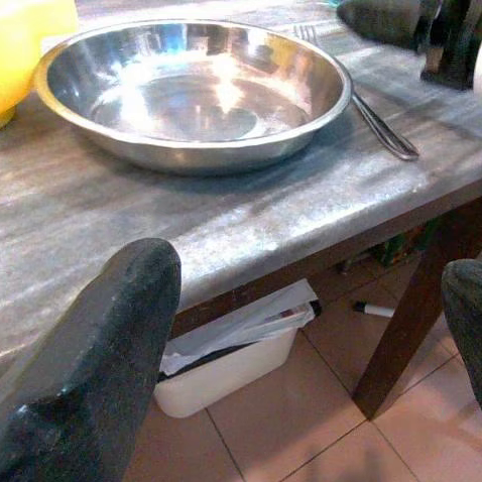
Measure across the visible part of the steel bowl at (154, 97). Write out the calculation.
Actual span ≈ 15.1 cm
Edges: (40, 97), (349, 97)
Span in the image = 349 - 40 = 309 px
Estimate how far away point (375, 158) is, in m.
0.232
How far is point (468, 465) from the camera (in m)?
0.825
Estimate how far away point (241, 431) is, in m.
0.830
